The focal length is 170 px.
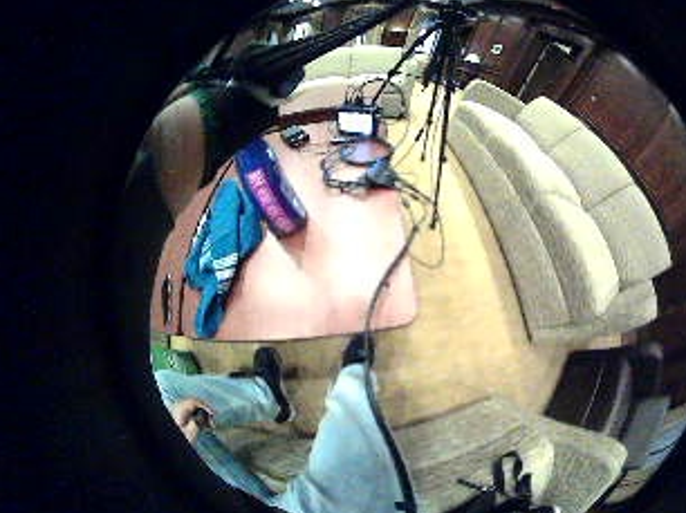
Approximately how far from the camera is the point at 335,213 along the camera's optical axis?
1.170 feet

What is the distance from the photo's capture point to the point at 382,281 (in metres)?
0.297

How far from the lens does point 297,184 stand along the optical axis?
0.401m

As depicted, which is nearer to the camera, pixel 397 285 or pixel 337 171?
pixel 397 285

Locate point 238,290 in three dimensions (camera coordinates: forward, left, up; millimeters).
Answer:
(360, 242, -72)

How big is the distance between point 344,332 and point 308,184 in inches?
13.13

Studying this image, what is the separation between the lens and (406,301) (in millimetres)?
285

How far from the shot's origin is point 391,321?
0.280m

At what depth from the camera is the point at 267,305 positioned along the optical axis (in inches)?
13.20

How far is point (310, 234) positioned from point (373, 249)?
0.134 m

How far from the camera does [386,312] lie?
0.939ft

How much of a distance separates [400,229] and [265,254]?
290 mm

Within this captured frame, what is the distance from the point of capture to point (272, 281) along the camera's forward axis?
347 mm

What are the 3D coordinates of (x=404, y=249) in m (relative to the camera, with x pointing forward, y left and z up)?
(0.306, -0.115, 0.014)

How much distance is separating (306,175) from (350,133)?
19.5 centimetres

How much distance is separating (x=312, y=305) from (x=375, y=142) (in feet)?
1.439

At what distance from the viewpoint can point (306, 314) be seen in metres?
0.314

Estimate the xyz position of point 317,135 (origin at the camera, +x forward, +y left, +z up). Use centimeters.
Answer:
(46.0, 9.7, 36.9)

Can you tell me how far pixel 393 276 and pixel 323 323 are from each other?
15.6cm
